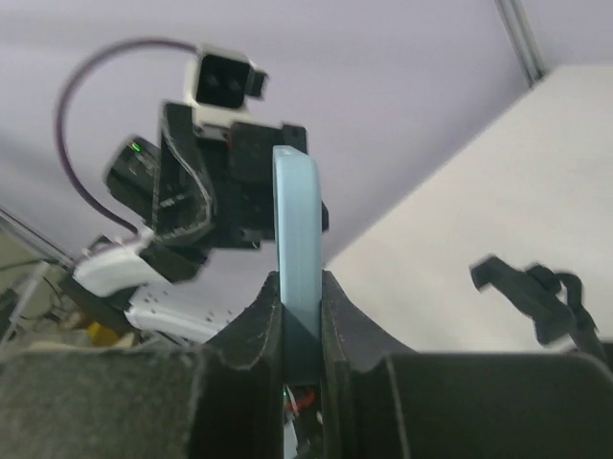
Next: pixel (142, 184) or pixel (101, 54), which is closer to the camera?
pixel (142, 184)
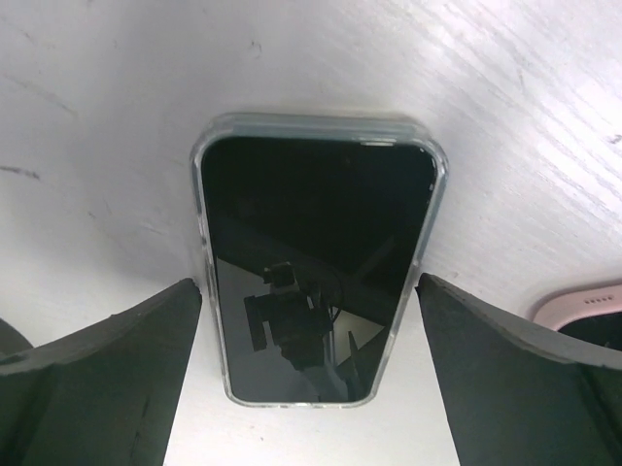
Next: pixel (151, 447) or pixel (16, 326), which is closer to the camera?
pixel (151, 447)
